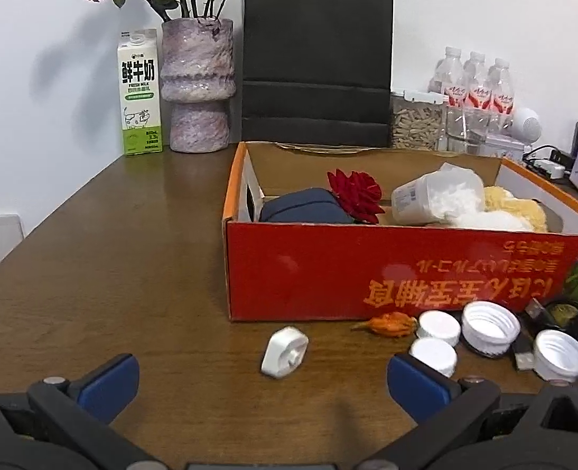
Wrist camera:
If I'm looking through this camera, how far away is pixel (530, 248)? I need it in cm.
About 23.5 cm
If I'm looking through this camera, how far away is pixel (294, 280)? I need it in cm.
About 23.3 cm
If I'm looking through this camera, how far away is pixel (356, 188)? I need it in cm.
About 34.2 cm
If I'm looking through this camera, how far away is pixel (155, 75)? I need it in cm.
About 62.3 cm
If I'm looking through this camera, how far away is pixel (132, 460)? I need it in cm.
About 5.8 cm
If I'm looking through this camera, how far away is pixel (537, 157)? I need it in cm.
About 77.3 cm
